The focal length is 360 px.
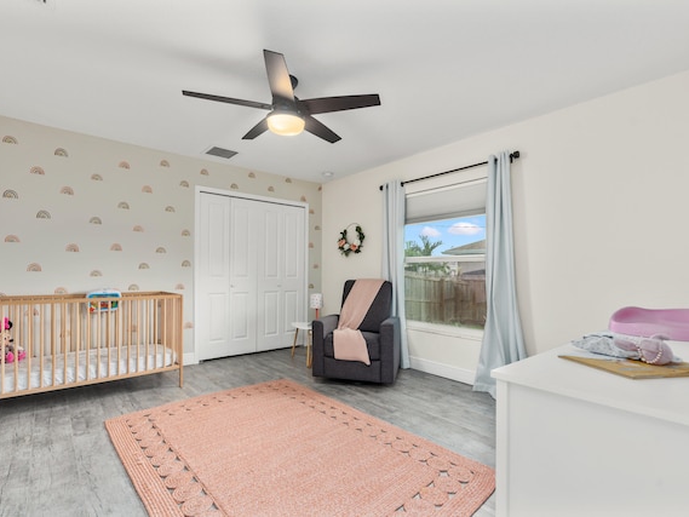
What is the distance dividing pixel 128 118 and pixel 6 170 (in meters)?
1.17

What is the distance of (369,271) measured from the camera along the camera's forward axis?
14.7ft

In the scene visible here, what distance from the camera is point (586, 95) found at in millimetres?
2687

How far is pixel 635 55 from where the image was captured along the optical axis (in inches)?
86.9

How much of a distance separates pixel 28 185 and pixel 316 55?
9.55 feet

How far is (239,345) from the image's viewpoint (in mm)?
4501

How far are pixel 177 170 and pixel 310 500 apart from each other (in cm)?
362

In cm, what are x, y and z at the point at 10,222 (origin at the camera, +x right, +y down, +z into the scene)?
(-294, -32, 305)

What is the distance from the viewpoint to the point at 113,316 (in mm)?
3525

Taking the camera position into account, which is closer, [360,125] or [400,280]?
[360,125]

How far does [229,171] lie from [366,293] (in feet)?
7.46

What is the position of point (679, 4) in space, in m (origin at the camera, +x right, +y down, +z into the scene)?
(1.65, -1.25, 1.79)

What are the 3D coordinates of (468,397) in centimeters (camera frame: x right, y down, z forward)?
(106, 120, 310)

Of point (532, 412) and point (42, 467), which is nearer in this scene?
point (532, 412)

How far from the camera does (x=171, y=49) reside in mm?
2094

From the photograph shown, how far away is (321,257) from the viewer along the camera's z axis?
17.4 ft

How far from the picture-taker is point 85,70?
231 centimetres

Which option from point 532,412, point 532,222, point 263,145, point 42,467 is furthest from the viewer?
point 263,145

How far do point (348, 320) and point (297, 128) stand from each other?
227cm

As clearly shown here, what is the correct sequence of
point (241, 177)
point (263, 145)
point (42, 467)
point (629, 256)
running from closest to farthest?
1. point (42, 467)
2. point (629, 256)
3. point (263, 145)
4. point (241, 177)

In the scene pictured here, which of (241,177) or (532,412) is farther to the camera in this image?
(241,177)

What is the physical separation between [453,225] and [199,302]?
119 inches

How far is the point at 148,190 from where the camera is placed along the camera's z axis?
12.5 feet
